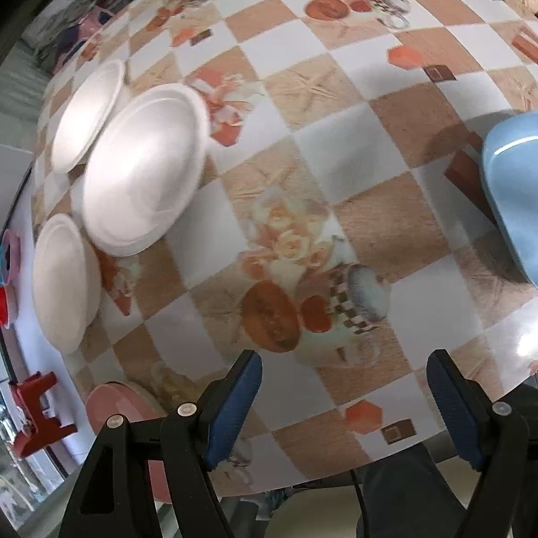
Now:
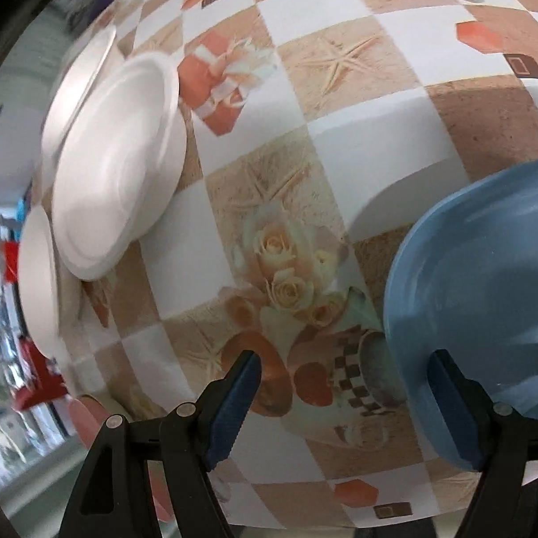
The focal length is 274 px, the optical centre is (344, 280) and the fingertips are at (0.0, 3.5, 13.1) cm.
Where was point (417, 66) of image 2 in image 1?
[361, 88]
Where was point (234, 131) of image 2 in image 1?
[239, 143]
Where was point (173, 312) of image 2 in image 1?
[198, 280]
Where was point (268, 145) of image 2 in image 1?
[266, 150]
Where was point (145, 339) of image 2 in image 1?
[171, 312]
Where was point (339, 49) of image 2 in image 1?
[307, 80]
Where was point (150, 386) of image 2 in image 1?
[174, 357]
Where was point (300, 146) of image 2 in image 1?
[288, 149]
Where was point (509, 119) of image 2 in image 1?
[429, 113]
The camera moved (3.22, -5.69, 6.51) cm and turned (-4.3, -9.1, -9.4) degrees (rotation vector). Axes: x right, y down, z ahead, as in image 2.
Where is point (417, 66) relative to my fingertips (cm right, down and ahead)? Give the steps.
Match in image 1: (361, 88)
Lens distortion: too large to triangulate
Depth by eye ≈ 11.8 cm
Right of the camera ≈ 4.2 cm
Down from the camera ≈ -12.3 cm
From the fingertips = (right, down, depth) - fingertips = (4.2, -12.3, 11.8) - (0.0, 3.5, 13.1) = (4.2, -15.8, -1.3) cm
Between the fingers? no
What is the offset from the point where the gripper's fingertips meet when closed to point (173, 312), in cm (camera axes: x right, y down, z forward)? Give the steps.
Match in image 1: (198, 280)
Lens distortion: too large to triangulate
Depth by eye ≈ 15.9 cm
Right of the camera ≈ -11.7 cm
Down from the camera ≈ 2.1 cm
From the fingertips = (right, down, depth) - fingertips = (-11.7, 2.1, 15.9) - (0.0, 3.5, 13.1) = (-11.7, -1.4, 2.8) cm
Between the fingers? no
